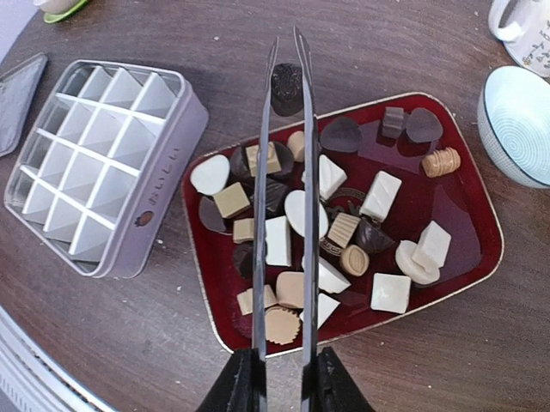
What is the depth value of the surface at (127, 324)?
Approximately 0.229 m
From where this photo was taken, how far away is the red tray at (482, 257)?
Approximately 0.200 m
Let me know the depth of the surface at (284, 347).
Approximately 0.192 m
